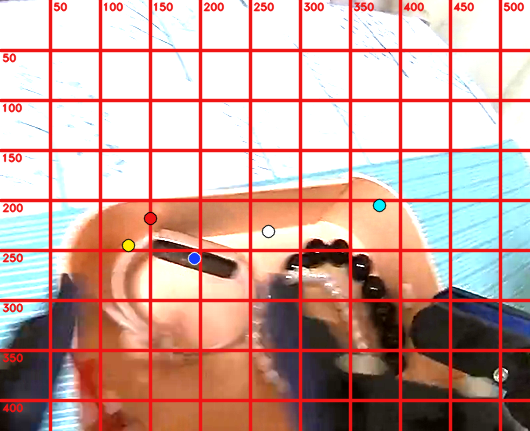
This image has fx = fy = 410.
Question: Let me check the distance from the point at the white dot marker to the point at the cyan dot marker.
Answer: About 0.065 m

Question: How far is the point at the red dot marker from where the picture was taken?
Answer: About 0.183 m

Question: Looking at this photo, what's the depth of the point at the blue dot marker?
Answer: About 0.198 m

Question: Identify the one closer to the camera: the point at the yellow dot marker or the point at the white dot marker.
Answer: The point at the yellow dot marker

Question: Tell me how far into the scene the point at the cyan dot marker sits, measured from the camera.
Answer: About 0.229 m

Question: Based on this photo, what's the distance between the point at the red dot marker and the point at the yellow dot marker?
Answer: About 0.017 m

